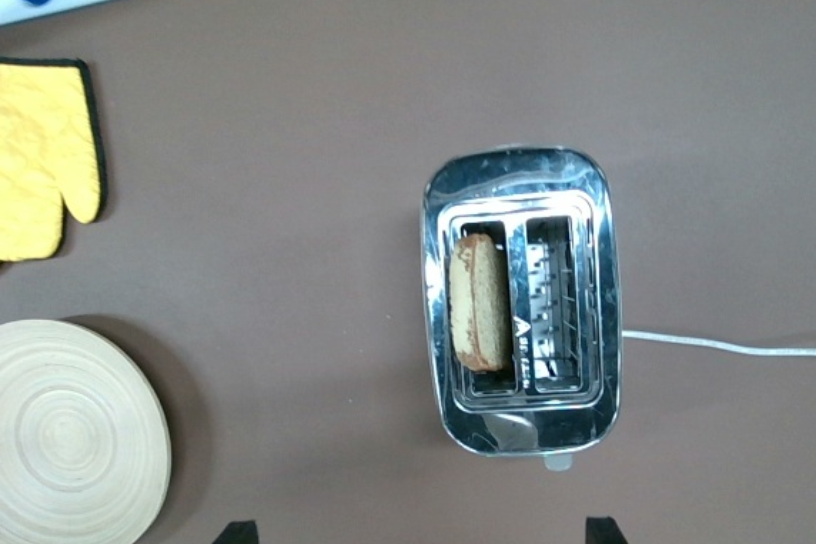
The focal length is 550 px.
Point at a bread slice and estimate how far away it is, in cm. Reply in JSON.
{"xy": [480, 297], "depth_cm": 41.6}
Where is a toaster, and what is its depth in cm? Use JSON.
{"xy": [537, 200], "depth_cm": 42.8}
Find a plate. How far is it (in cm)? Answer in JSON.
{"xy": [83, 429], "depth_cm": 65.5}
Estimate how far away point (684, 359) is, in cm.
60.9
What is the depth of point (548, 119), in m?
0.60
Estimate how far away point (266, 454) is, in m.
0.66
